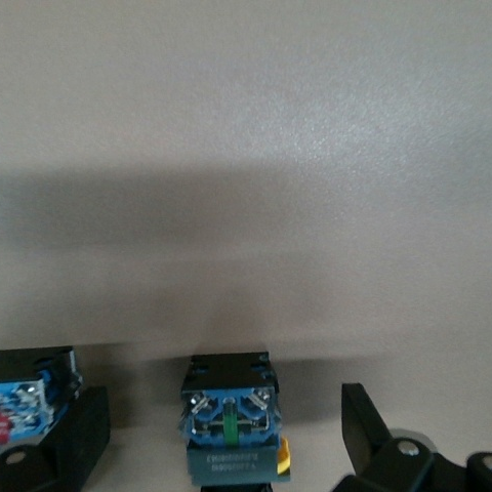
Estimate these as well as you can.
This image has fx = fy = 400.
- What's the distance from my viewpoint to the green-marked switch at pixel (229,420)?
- Estimated at 14.2 centimeters.
